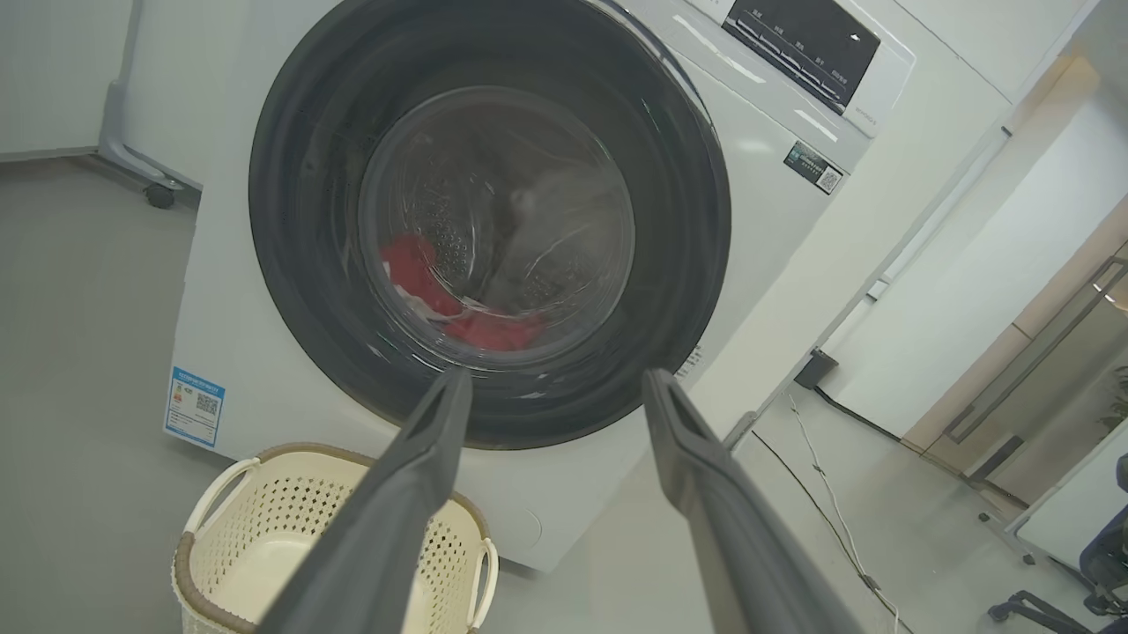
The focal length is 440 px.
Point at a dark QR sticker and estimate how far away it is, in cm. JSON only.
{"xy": [812, 166], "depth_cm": 41.1}
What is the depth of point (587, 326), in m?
0.484
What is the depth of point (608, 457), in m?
0.535
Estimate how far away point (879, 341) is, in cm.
261.9
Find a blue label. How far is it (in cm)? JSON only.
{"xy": [195, 406], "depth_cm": 49.6}
